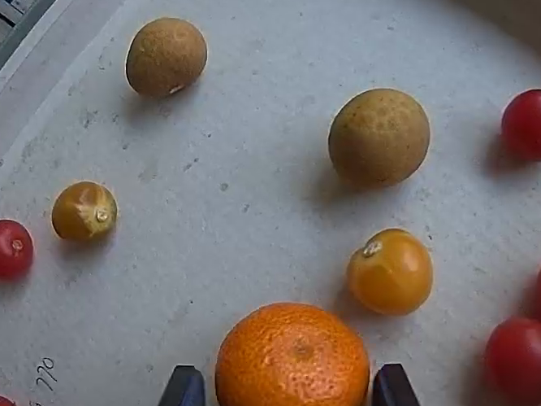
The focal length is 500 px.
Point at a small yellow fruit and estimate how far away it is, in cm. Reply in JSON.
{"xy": [84, 215], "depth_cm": 14.6}
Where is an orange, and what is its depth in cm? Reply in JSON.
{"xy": [291, 365], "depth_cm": 10.7}
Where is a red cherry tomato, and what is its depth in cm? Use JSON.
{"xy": [534, 123], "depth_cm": 11.8}
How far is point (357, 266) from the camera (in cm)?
12.4
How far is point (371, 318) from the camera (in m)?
0.14
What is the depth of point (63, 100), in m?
0.18
